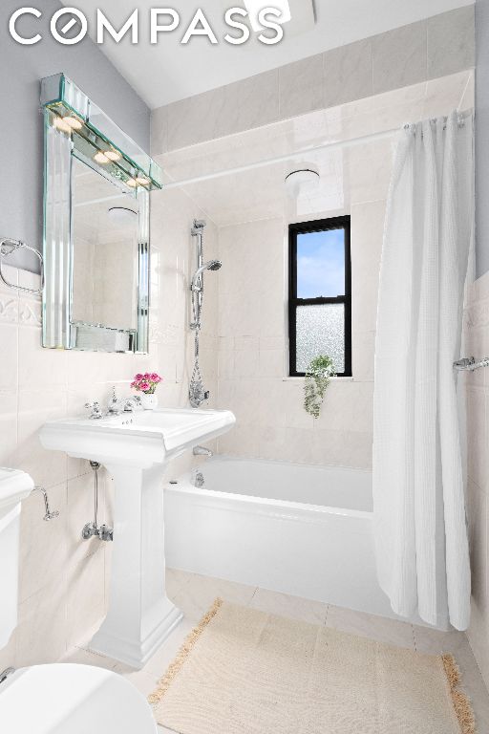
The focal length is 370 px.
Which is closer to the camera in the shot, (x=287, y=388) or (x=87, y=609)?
(x=87, y=609)

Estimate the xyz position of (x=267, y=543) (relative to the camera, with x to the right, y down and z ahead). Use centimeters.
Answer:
(11, 87, 182)

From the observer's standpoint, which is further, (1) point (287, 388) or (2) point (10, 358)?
(1) point (287, 388)

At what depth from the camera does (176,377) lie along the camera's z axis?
238 cm

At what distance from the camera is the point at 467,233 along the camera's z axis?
4.72 ft

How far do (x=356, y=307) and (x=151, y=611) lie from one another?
2.18 m

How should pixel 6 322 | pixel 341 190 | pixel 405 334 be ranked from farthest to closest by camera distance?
pixel 341 190, pixel 405 334, pixel 6 322

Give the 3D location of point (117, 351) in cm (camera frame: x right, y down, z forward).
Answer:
(-61, -8, 177)

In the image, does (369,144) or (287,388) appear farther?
(287,388)

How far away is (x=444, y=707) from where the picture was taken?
4.03ft

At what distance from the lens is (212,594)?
1.82 m

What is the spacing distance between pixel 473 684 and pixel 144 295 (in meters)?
2.14

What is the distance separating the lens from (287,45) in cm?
166

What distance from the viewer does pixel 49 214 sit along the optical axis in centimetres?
140

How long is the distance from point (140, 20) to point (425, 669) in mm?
2878

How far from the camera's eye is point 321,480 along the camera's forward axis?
8.57ft

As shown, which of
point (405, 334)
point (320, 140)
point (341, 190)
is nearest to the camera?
point (405, 334)

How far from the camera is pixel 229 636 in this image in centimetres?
155

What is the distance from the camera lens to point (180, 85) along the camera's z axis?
6.20 ft

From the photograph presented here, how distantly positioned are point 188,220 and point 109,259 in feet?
3.25

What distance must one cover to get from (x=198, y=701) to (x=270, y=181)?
258cm

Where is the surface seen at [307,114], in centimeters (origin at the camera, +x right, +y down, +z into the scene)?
(29, -116, 171)

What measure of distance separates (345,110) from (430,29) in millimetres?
417
